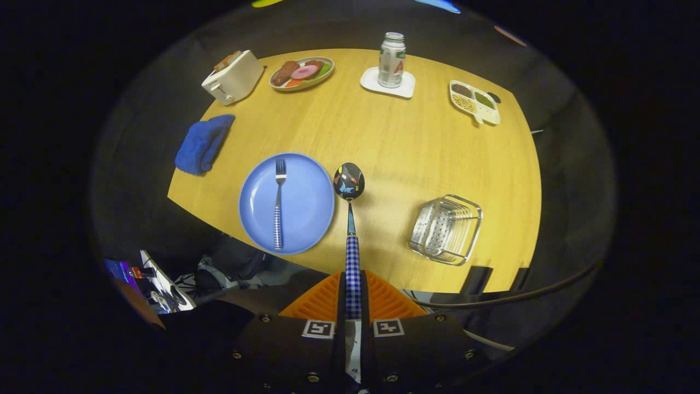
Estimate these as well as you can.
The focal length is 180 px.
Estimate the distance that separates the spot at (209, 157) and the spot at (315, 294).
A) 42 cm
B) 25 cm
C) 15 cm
A
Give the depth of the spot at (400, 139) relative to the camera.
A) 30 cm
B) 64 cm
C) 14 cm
A
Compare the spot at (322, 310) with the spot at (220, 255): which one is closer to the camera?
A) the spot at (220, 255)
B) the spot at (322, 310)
B
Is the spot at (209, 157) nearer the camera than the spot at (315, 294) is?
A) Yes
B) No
B
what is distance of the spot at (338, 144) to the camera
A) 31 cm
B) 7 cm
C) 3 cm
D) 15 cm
A
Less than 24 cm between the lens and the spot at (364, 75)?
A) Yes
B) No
B
